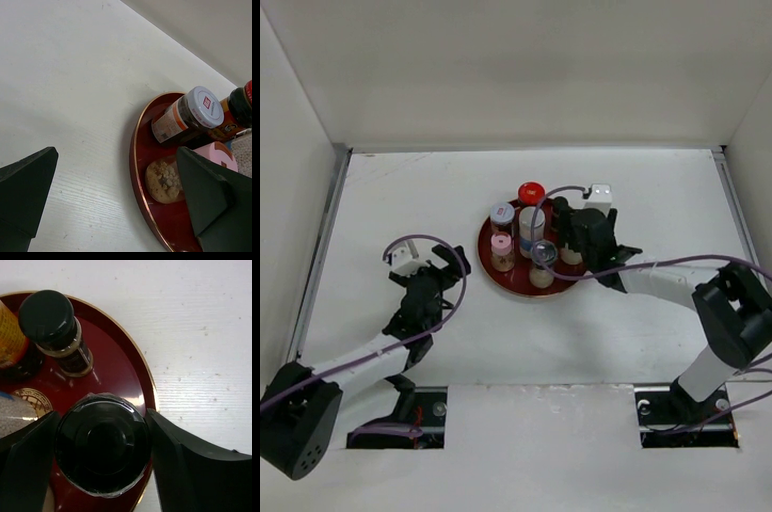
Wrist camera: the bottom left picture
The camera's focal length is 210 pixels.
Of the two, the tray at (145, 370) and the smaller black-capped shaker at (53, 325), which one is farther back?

The tray

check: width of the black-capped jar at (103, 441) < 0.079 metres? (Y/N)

Y

